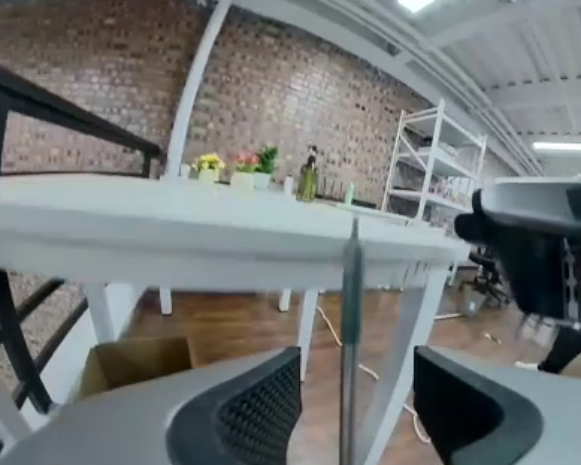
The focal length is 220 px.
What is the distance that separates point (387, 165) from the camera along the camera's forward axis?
192.1cm

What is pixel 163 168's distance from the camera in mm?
1540

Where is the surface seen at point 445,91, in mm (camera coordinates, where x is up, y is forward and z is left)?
(1583, 1828, -1553)

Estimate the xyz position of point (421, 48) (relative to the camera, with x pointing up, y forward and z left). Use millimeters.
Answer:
(1576, 1370, -964)

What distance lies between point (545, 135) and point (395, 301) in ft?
10.68

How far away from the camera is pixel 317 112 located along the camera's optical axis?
167.6cm

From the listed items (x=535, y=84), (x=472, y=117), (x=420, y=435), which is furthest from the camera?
(x=472, y=117)

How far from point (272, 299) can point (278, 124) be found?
1.23 meters

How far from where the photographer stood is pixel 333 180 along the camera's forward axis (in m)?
1.84

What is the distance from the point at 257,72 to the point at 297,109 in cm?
40.2

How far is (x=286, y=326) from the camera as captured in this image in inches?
43.00

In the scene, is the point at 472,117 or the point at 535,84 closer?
the point at 535,84

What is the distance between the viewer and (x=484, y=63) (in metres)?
1.36

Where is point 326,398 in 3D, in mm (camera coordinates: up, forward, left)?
(-592, 683, -96)

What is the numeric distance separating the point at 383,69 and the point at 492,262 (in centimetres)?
200.0

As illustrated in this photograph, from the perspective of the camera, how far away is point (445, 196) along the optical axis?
1677 millimetres

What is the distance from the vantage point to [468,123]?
1.99 metres

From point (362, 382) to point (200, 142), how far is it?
5.623ft

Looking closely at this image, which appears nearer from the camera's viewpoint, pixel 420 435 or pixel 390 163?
pixel 420 435

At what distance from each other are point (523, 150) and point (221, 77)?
3.63 m

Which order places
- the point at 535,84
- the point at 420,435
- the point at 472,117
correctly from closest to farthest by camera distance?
the point at 420,435 → the point at 535,84 → the point at 472,117

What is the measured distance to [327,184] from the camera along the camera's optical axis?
1.84 metres
